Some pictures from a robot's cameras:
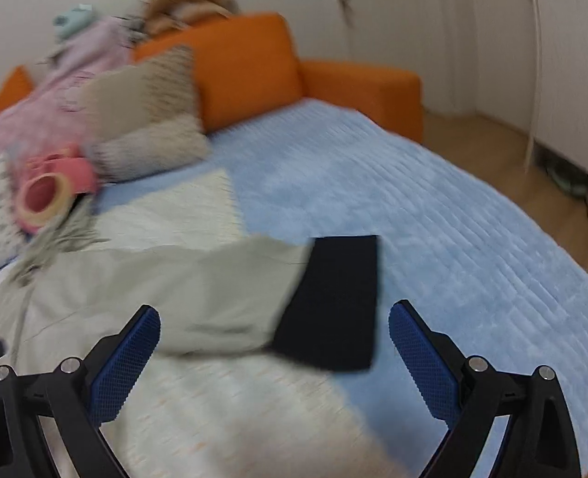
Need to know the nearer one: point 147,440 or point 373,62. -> point 147,440
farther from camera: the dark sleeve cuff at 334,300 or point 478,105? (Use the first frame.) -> point 478,105
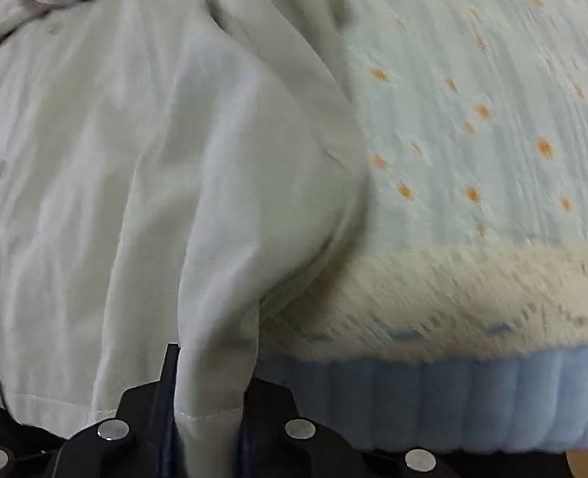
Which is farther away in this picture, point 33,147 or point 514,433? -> point 33,147
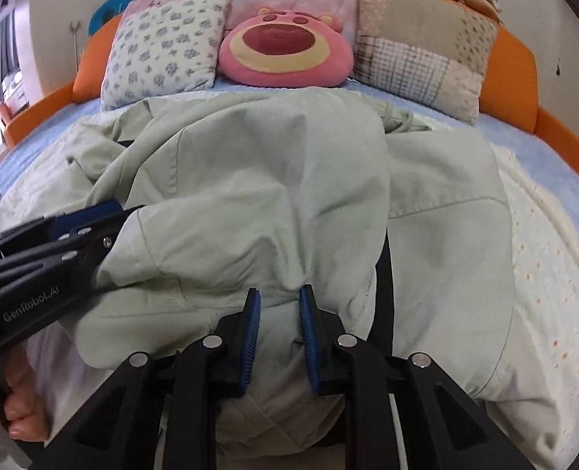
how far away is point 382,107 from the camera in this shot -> 0.224 meters
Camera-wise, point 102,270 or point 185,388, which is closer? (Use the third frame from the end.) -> point 185,388
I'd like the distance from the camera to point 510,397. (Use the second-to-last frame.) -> 0.110 meters
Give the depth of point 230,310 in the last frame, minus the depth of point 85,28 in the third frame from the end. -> -0.513 meters
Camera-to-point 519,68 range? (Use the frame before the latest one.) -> 0.141 meters
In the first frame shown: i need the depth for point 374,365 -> 0.236 meters
